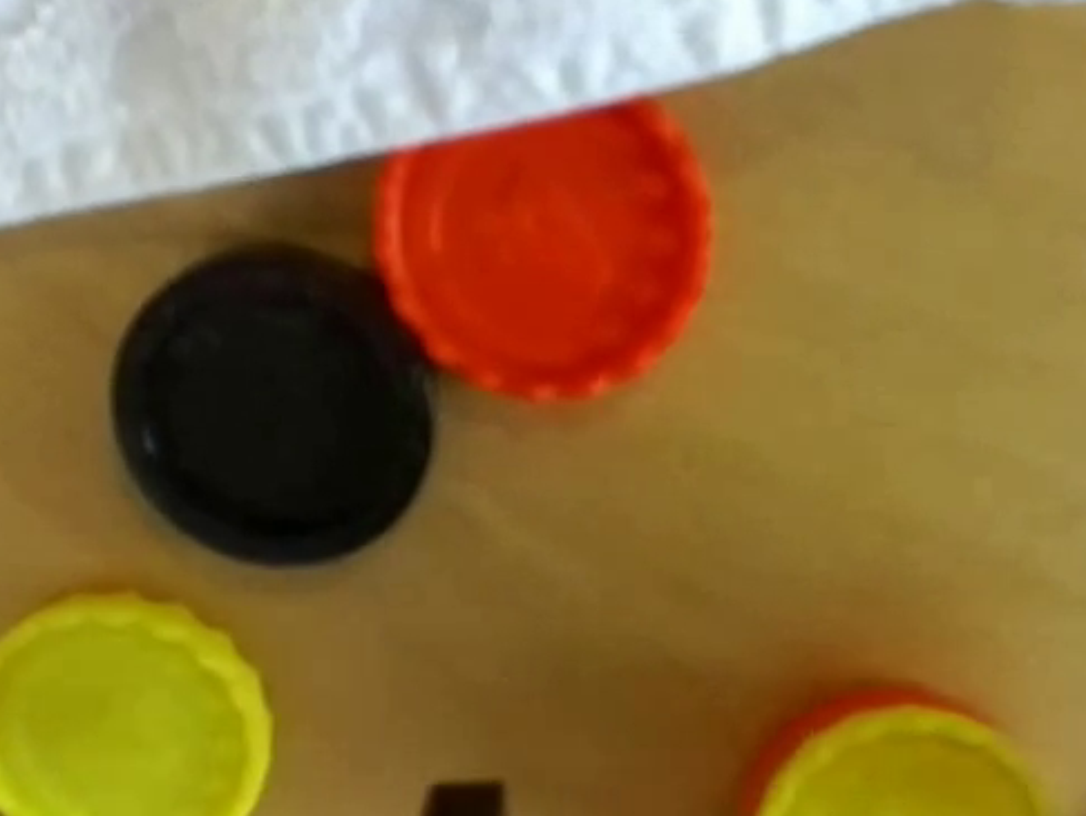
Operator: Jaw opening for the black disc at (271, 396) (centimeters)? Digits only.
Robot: 3.1
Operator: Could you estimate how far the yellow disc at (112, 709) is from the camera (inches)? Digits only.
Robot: 6.9
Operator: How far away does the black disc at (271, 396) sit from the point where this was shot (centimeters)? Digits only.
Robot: 16.1
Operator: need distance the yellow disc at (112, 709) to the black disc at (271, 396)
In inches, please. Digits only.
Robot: 1.6
